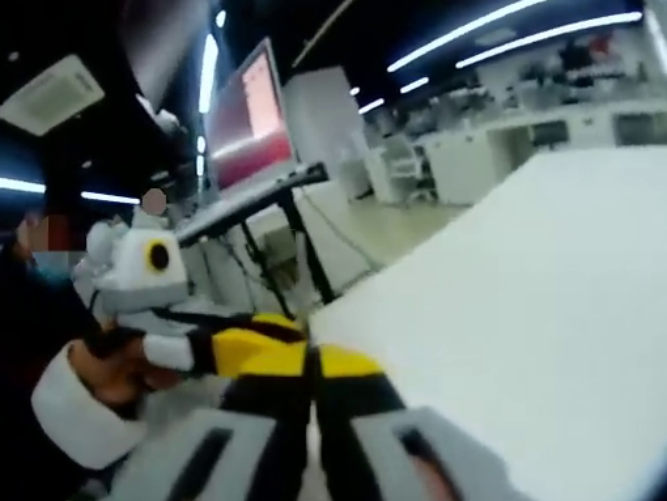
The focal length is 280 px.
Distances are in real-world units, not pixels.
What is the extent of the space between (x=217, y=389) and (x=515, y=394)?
1.000ft

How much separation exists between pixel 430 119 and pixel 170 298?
4.670m

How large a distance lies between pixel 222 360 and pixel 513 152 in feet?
9.461

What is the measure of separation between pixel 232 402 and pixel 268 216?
1.720 m

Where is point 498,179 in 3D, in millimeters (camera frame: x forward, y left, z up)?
(2120, -1528, 606)

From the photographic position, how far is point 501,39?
276.0cm

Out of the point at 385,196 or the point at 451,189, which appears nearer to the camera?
the point at 451,189

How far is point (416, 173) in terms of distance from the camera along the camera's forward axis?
304.5 cm

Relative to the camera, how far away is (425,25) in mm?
3134

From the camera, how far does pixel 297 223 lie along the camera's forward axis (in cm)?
64.8

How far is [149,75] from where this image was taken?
531 mm

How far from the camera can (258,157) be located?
0.476 metres

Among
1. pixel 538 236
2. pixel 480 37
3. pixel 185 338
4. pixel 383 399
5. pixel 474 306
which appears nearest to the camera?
pixel 383 399

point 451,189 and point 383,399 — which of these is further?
point 451,189

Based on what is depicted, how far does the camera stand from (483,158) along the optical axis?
2.115 m

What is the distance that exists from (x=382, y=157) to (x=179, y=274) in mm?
3488

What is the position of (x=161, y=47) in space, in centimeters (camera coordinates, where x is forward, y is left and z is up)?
(43.9, 42.5, 50.0)

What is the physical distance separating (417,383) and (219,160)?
2.078ft

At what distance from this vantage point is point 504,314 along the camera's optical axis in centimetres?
23.1

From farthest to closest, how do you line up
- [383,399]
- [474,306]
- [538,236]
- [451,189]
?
[451,189] → [538,236] → [474,306] → [383,399]

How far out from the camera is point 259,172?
0.486m

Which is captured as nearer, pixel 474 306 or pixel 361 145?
pixel 474 306

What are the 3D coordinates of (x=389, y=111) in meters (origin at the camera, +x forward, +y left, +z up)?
(4.481, -1.056, 2.505)
